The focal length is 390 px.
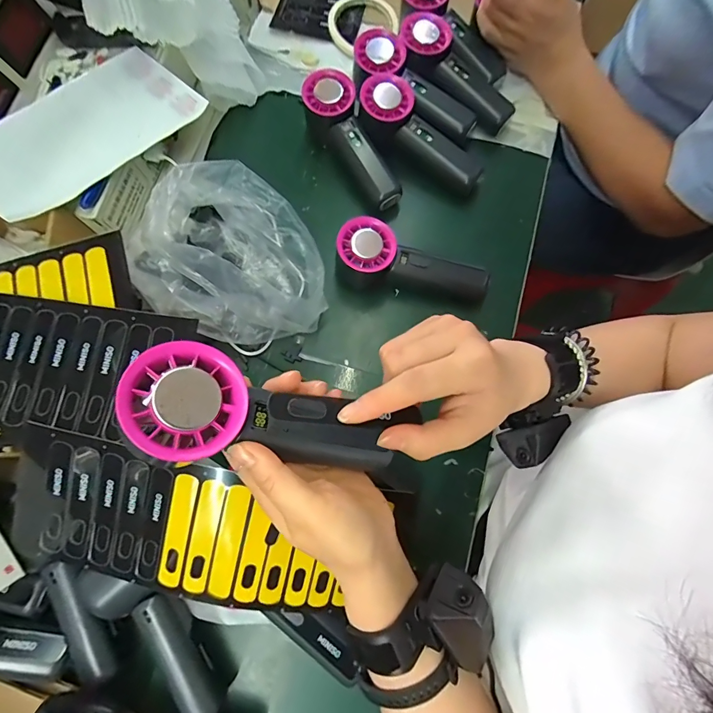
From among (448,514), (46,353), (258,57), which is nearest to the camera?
(46,353)

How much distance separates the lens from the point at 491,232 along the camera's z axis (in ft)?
1.507

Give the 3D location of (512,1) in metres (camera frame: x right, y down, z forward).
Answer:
(0.163, -0.371, 0.406)

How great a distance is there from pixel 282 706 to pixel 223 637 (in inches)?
2.96

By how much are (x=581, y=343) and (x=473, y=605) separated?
20.2 centimetres

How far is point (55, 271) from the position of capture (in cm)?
32.3

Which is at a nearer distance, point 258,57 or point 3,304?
point 3,304

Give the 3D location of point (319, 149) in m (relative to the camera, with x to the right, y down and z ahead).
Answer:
(-0.043, -0.245, 0.460)

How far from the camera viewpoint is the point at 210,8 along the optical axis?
1.243 ft

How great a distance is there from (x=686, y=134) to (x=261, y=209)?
43.4cm

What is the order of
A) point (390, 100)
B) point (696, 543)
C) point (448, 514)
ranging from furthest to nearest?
1. point (390, 100)
2. point (448, 514)
3. point (696, 543)

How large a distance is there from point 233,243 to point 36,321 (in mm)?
182

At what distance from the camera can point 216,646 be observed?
32.7 centimetres

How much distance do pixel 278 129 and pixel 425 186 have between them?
19.3cm

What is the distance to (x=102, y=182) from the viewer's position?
1.243 ft

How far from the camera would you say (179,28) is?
1.287ft

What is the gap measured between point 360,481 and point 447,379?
9.3cm

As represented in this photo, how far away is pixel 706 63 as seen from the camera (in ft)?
1.231

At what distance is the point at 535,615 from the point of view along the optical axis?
211 millimetres

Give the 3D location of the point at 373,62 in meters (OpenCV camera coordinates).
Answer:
(0.019, -0.325, 0.429)

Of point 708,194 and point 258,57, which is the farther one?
point 258,57

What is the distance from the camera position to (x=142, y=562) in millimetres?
297

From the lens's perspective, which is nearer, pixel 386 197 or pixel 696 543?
pixel 696 543
